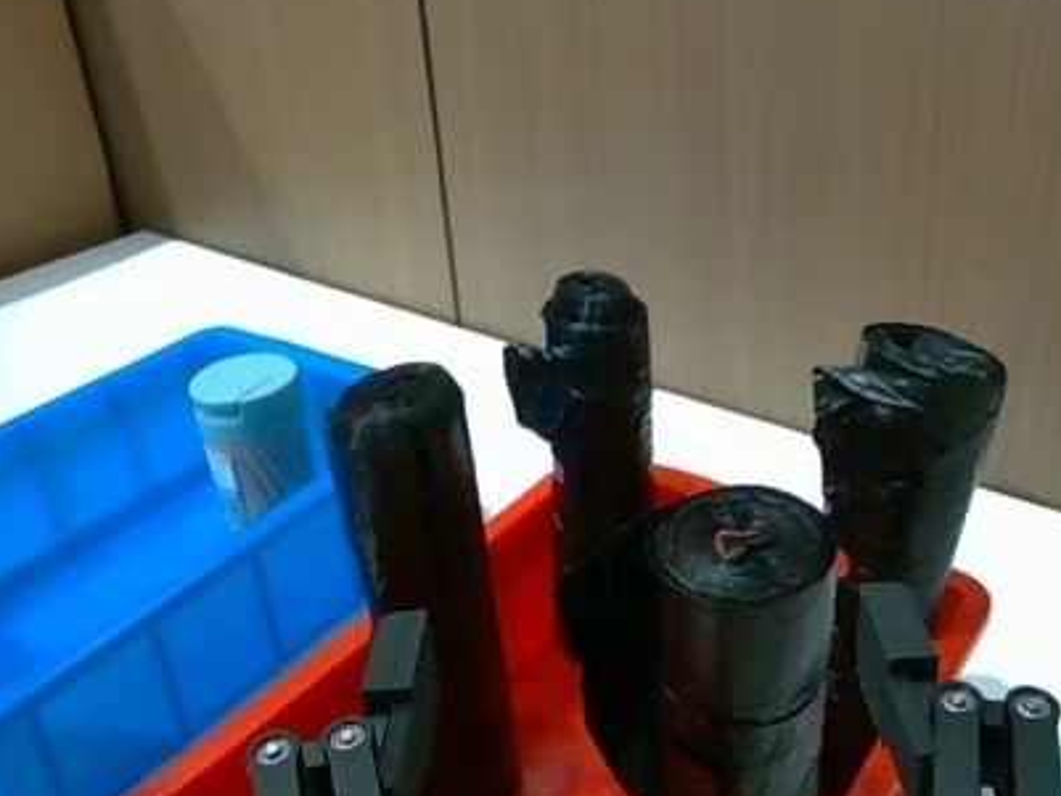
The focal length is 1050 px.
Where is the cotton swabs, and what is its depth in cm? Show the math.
Location: (250, 435)
Edge pixels: (207, 449), (308, 418)
Apparent size = √((308 − 207)² + (449 − 418)²) = 106 px
Real size ≈ 4.7 cm
Distance = focal length × real size ÷ apparent size = 1050 × 4.7 ÷ 106 = 46.6 cm
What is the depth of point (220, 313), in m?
0.771
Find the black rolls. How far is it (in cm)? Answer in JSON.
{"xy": [736, 686], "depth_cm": 23.2}
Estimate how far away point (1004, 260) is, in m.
0.491
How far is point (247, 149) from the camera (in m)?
0.804
